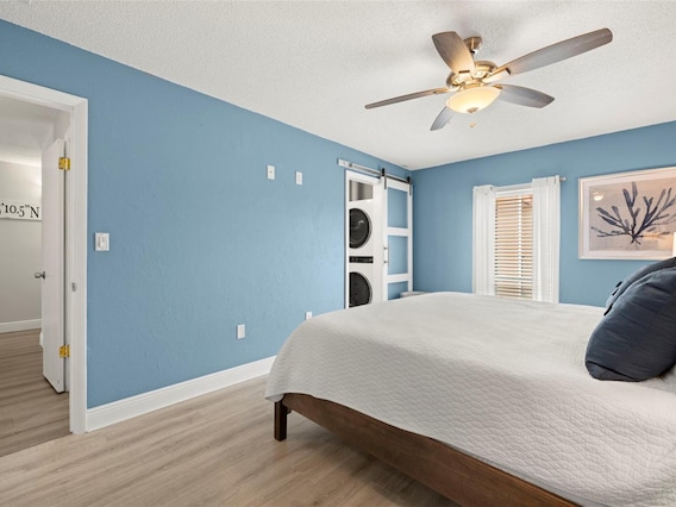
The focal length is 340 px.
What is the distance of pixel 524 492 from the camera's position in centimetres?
110

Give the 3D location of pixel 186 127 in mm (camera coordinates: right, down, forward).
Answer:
(-1175, -974, 2624)

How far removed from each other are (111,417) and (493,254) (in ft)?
13.9

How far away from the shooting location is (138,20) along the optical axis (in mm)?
1869

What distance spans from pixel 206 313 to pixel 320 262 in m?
1.38

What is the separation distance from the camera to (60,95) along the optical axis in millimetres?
2038

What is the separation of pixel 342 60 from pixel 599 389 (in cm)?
219

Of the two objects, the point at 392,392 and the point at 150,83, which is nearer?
the point at 392,392

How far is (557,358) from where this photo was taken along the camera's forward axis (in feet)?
4.36

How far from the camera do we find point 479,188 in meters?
4.39

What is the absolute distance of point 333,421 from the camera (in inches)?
69.4

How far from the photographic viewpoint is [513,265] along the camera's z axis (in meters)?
4.21

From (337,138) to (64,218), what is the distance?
8.54 feet

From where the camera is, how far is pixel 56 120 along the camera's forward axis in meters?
3.07

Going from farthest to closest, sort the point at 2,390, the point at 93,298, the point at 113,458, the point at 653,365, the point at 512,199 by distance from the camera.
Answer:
the point at 512,199 → the point at 2,390 → the point at 93,298 → the point at 113,458 → the point at 653,365

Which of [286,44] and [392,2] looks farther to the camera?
[286,44]

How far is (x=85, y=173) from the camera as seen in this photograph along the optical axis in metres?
2.13

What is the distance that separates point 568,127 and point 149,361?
14.0ft

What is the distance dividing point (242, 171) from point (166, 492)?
2.32 meters

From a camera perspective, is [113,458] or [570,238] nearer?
[113,458]

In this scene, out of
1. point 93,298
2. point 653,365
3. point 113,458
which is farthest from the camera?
point 93,298

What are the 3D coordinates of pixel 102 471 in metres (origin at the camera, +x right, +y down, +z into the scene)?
(-1.20, 1.11, 1.73)

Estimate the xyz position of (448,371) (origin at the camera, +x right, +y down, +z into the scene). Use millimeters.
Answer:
(435, 467, 1329)
